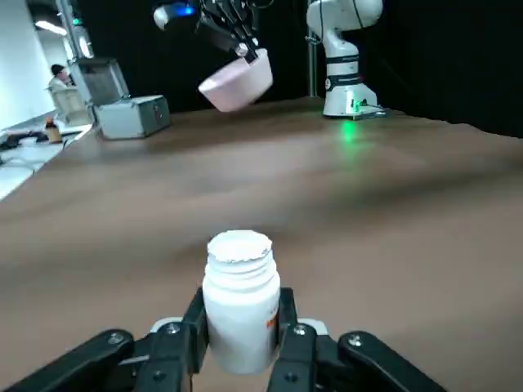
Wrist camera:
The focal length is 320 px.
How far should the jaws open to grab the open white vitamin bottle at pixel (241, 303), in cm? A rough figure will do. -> 3 centimetres.
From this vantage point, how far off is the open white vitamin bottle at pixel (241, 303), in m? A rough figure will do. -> 0.12 metres.
